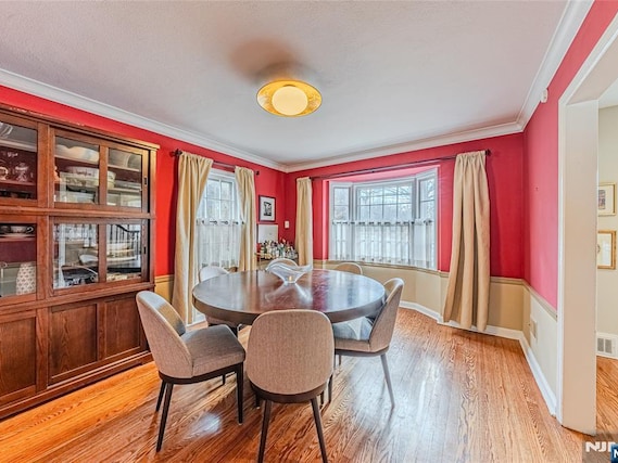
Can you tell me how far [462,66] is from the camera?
1.95 m

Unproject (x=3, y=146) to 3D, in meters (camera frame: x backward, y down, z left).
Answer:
(-1.81, -0.57, 2.06)

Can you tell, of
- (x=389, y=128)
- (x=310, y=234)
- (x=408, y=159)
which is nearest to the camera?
(x=389, y=128)

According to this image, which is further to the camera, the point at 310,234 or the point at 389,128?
the point at 310,234

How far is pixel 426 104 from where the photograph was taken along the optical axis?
2.54 m

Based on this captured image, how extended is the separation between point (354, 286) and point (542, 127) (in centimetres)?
199

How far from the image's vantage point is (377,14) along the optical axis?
146 centimetres

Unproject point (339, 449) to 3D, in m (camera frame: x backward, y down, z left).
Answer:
(-1.54, 1.22, -0.17)

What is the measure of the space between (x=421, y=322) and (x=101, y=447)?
10.9 ft

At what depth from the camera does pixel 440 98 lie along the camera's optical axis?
242 centimetres

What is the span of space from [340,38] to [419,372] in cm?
258

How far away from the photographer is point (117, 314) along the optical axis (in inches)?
91.5

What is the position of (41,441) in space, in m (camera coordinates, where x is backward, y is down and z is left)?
(-1.56, 1.22, 1.55)

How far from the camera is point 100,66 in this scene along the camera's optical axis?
1915 mm

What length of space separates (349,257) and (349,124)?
2.31 metres

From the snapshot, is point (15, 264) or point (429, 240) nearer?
point (15, 264)

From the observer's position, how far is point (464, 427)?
1709 millimetres

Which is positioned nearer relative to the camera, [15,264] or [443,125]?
[15,264]

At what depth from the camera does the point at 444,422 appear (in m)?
1.76

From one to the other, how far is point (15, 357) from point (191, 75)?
2.28m

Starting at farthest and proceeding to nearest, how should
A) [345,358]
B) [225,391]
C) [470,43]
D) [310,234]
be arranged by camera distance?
[310,234]
[345,358]
[225,391]
[470,43]

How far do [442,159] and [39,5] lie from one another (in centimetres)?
373

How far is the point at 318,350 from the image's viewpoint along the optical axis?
135 cm
